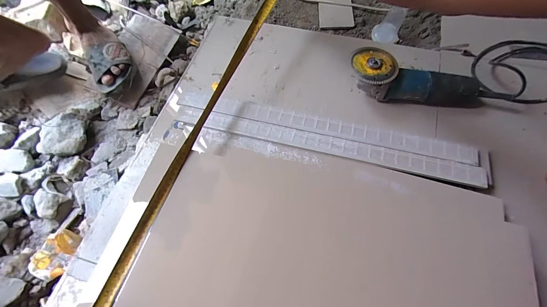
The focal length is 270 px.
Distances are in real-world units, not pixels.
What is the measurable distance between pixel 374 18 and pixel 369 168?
1.710 ft

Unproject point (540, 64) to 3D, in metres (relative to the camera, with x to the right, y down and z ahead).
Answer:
(0.615, -0.204, 0.623)

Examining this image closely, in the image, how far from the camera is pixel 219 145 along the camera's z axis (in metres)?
0.53

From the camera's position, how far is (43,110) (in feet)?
2.33

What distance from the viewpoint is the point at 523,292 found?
0.40 meters

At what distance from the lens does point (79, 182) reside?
2.092 ft

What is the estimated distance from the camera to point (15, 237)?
0.59 meters

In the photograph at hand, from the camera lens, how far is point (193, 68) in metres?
0.68

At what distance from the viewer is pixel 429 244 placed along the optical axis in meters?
0.47

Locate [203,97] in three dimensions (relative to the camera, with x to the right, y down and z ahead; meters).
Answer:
(-0.150, -0.120, 0.584)

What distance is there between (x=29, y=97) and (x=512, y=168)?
44.68 inches

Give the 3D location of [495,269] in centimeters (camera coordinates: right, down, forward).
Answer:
(34.8, 18.2, 42.6)

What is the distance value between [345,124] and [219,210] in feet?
0.97

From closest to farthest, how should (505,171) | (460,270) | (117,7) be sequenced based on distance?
(460,270) → (505,171) → (117,7)

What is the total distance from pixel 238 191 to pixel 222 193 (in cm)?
3.1

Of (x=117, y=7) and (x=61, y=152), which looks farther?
(x=117, y=7)

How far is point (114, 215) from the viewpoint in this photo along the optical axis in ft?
1.46

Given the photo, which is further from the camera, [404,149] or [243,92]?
[243,92]

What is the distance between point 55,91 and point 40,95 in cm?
3.5

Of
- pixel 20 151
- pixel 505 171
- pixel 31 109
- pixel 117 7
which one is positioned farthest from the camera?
pixel 117 7

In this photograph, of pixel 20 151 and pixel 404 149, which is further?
pixel 20 151

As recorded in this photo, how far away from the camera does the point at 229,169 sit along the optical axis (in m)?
0.52

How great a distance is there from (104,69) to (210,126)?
0.40m
